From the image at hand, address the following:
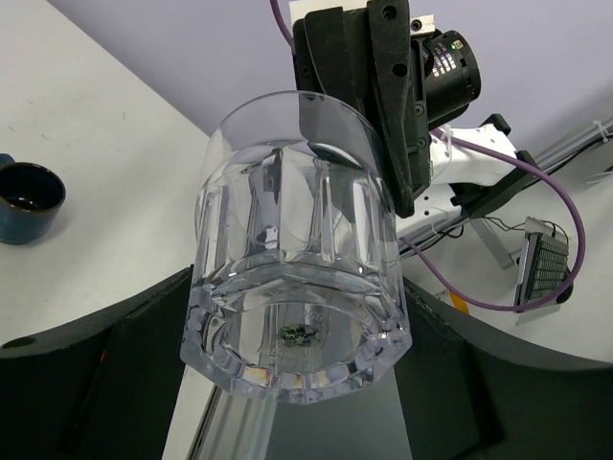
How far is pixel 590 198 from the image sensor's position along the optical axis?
0.787m

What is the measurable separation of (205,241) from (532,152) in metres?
0.824

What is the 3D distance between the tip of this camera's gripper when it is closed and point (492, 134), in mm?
402

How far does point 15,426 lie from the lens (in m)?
0.059

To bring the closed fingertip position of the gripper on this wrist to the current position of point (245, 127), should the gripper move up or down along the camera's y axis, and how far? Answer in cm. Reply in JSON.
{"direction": "up", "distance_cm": 5.5}

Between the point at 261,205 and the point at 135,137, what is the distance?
0.618 m

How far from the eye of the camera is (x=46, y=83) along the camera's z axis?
56.7 cm

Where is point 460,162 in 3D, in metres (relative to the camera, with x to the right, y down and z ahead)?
(0.168, -0.076, 0.405)

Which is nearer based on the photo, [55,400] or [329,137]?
[55,400]

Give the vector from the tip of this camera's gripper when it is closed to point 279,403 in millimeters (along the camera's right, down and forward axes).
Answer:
(-32, 235, 401)

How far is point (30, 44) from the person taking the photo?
58.4 centimetres

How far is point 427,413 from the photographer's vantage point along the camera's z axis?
9.5 cm

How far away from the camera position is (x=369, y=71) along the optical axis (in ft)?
0.601

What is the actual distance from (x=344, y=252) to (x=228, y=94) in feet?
2.451

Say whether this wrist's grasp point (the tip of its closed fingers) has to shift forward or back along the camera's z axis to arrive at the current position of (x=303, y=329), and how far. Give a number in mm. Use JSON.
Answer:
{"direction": "back", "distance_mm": 47}

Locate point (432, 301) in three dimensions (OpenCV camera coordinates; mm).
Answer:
(37, 20, 108)

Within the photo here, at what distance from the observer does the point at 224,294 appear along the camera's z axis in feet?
0.296

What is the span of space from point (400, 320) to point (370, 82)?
0.124 metres

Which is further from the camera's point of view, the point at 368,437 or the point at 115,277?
the point at 368,437

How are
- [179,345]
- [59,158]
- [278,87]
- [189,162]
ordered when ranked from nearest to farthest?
[179,345] → [59,158] → [189,162] → [278,87]

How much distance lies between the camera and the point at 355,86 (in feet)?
0.589

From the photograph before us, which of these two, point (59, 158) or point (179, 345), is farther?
point (59, 158)

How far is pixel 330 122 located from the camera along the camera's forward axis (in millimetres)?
135

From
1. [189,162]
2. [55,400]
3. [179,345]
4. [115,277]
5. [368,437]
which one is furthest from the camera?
[189,162]

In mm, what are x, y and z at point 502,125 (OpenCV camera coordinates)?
(246, -134, 464)

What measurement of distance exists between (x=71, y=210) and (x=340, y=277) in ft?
1.666

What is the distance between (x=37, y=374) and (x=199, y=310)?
37 mm
